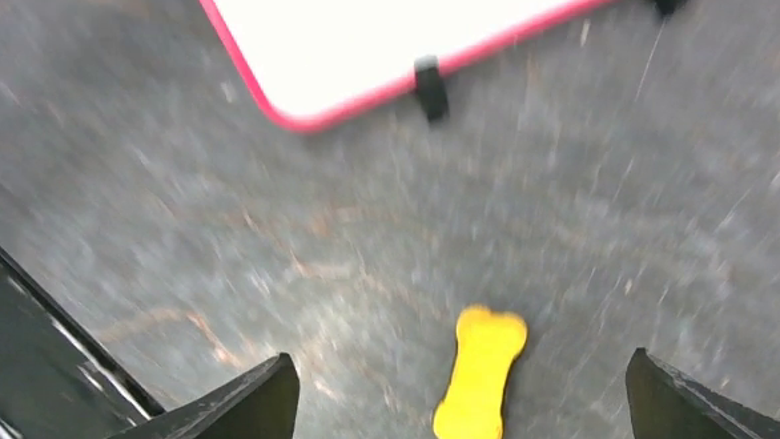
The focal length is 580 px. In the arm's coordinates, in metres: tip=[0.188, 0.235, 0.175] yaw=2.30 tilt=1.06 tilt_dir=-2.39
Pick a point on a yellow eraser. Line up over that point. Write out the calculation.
Yellow eraser: at (489, 330)
Going straight down, the gripper lands at: (476, 385)
Error right in the picture: about 0.007 m
Error up in the picture: about 0.029 m
Picture right, in the arm's axes = (cos(yaw), sin(yaw)) = (cos(2.30), sin(2.30)) = (-0.666, 0.746)
Picture up, in the arm's axes = (-sin(yaw), cos(yaw)) = (-0.746, -0.666)
Move = error right * picture right + error up * picture up = 0.007 * (-0.666, 0.746) + 0.029 * (-0.746, -0.666) = (-0.026, -0.014) m
Goal = tip + move = (0.188, 0.235) + (-0.026, -0.014) = (0.162, 0.221) m
Length of the move = sqrt((-0.026)^2 + (-0.014)^2) = 0.030 m
Lined up to begin with (within 0.02 m)? 0.030 >= 0.02, so no
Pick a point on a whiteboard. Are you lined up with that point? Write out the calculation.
Whiteboard: at (328, 41)
Going straight down, the gripper lands at: (476, 385)
Error right in the picture: about -0.077 m
Error up in the picture: about 0.178 m
Picture right, in the arm's axes = (cos(yaw), sin(yaw)) = (cos(2.30), sin(2.30)) = (-0.666, 0.746)
Picture up, in the arm's axes = (-sin(yaw), cos(yaw)) = (-0.746, -0.666)
Move = error right * picture right + error up * picture up = -0.077 * (-0.666, 0.746) + 0.178 * (-0.746, -0.666) = (-0.082, -0.176) m
Goal = tip + move = (0.188, 0.235) + (-0.082, -0.176) = (0.106, 0.059) m
Length of the move = sqrt((-0.082)^2 + (-0.176)^2) = 0.194 m
Lined up (within 0.02 m)? 0.194 >= 0.02, so no
